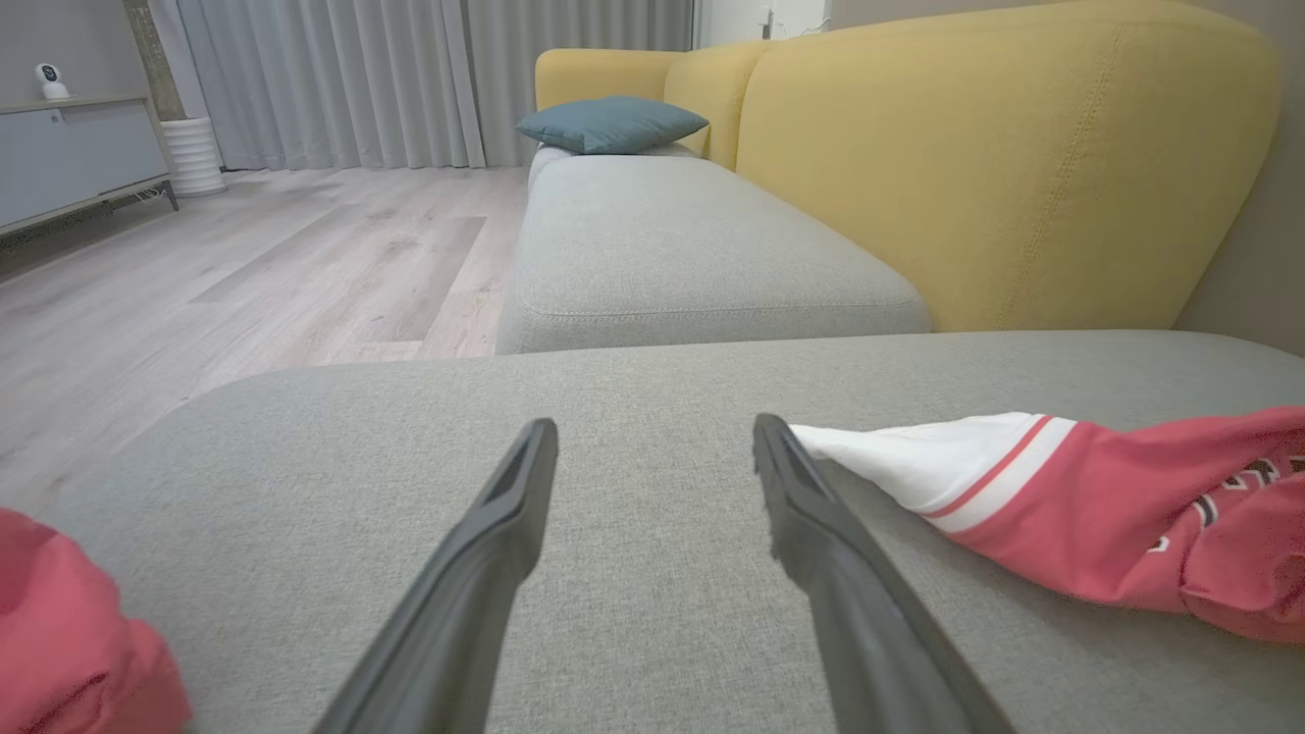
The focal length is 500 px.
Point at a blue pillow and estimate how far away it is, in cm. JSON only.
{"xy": [609, 125], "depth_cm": 151.6}
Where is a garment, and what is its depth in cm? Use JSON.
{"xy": [1144, 518], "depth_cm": 19.6}
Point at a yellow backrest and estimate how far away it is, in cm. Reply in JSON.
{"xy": [1022, 146], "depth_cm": 54.9}
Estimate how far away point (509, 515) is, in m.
0.079
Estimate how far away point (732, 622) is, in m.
0.201
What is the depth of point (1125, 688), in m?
0.178
